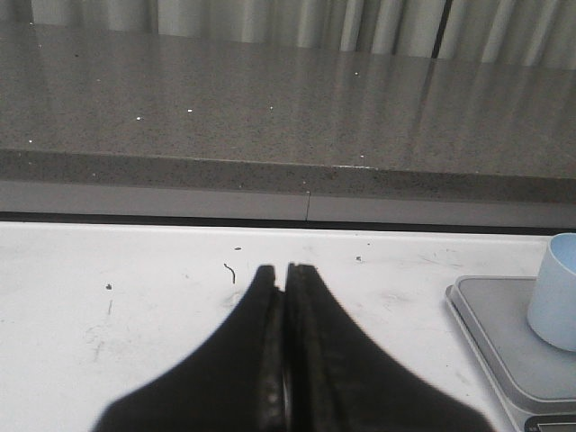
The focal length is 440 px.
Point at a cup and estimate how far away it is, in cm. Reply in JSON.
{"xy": [553, 303], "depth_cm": 37.3}
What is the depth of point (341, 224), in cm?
58.9
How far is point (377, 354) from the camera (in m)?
0.077
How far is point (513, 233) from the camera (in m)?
0.614
